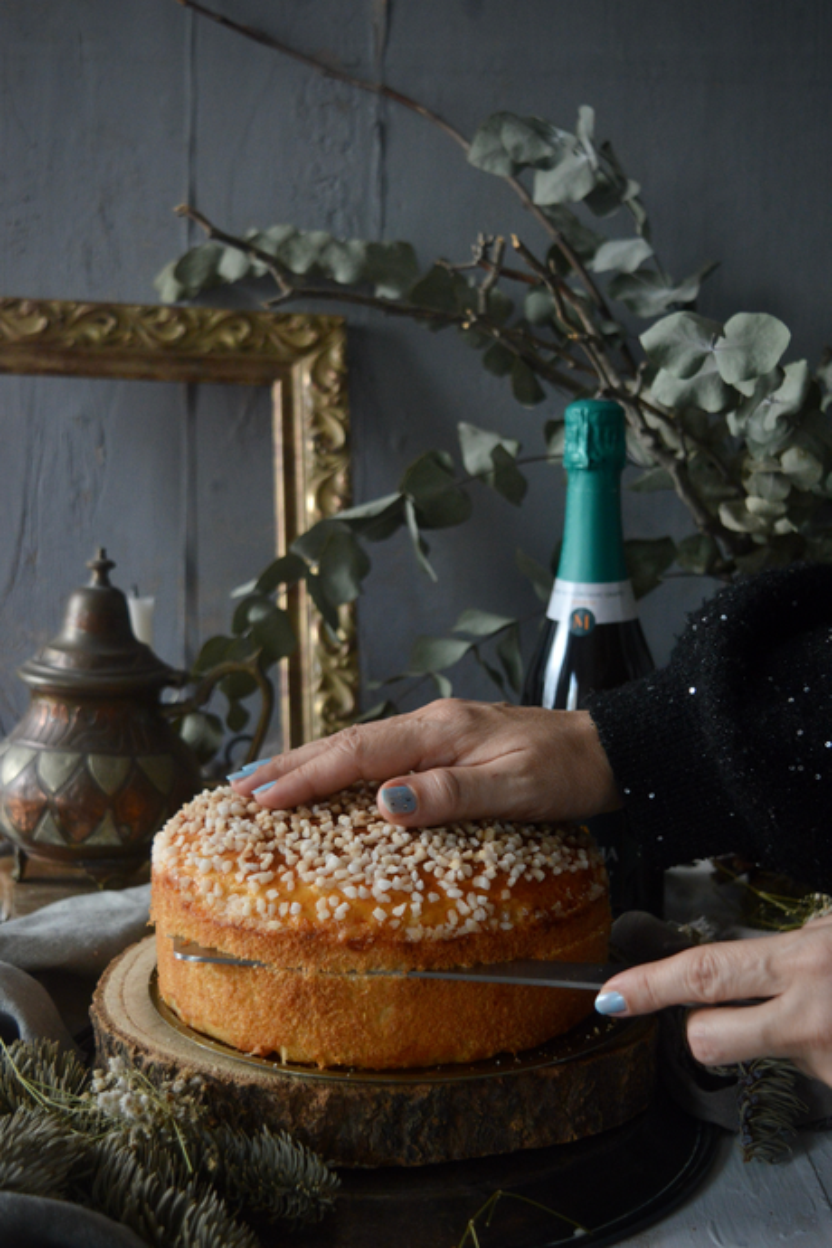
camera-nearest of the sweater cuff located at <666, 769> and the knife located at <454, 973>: knife
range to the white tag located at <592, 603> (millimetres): 1040
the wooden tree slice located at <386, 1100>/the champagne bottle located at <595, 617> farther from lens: champagne bottle
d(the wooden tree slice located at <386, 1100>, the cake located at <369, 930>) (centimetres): 8
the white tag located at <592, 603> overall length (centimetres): 5
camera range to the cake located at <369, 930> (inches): 30
